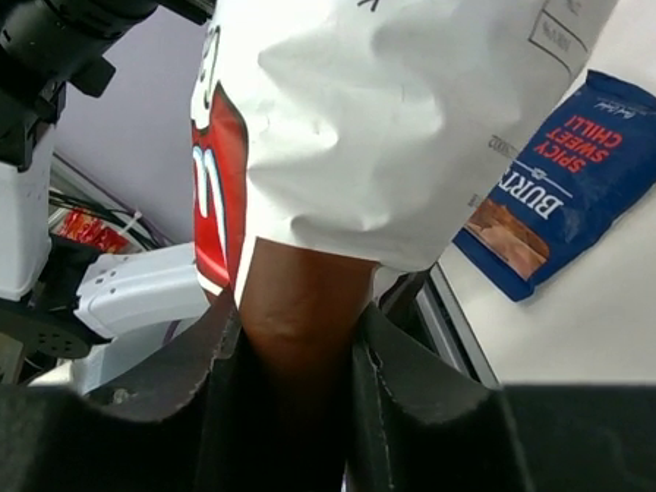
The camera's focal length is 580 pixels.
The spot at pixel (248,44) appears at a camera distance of 10 centimeters.
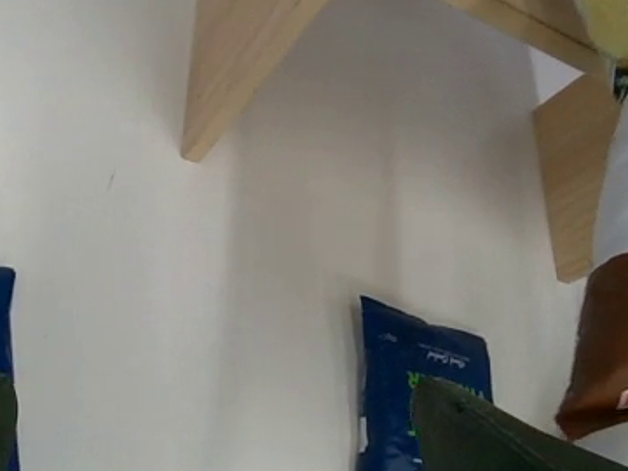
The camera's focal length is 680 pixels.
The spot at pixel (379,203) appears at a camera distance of 59 centimeters.
